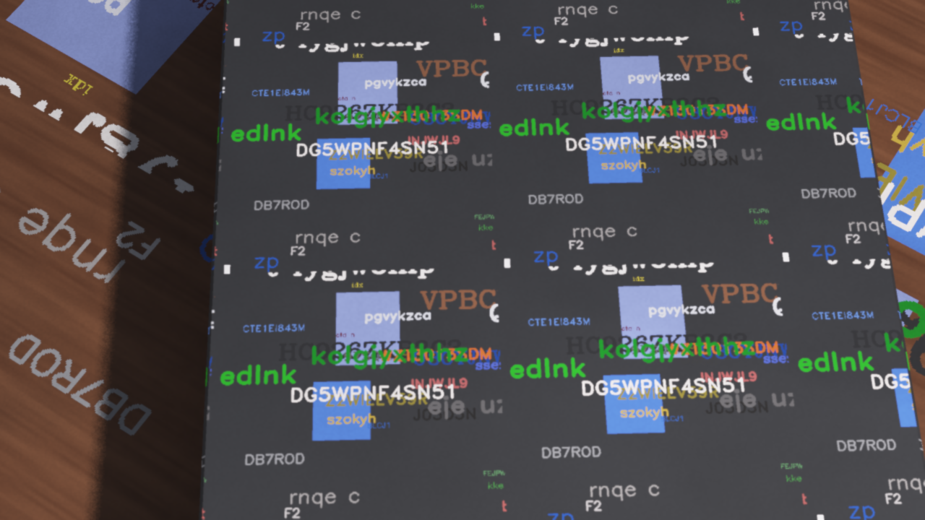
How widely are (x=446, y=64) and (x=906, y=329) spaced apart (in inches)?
5.74

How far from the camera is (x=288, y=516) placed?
0.388m

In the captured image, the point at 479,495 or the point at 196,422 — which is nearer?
the point at 479,495

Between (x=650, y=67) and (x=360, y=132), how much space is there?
75 millimetres

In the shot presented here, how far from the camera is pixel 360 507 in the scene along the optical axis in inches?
15.30

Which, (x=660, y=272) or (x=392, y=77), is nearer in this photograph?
(x=660, y=272)

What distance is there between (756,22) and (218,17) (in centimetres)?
16.8

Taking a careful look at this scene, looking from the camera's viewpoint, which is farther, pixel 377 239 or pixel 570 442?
pixel 377 239

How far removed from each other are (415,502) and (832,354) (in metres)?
0.102

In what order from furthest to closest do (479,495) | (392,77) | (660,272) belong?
(392,77), (660,272), (479,495)

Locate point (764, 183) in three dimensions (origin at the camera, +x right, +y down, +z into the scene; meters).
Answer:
(0.073, -0.018, 0.430)

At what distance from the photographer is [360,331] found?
410 millimetres

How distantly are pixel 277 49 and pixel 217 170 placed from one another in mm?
38

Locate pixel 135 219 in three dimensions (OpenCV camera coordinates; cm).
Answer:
(-9.2, -1.1, 49.7)

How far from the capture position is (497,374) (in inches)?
15.92

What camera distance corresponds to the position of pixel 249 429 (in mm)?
398

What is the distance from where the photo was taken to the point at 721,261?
0.419 metres

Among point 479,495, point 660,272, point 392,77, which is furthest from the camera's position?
point 392,77

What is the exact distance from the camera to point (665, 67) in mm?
447

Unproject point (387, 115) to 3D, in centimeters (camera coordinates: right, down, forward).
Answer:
(-1.9, -3.6, 43.9)

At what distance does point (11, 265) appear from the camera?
0.490 metres

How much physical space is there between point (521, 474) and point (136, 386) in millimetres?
128

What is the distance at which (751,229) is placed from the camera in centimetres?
42.3
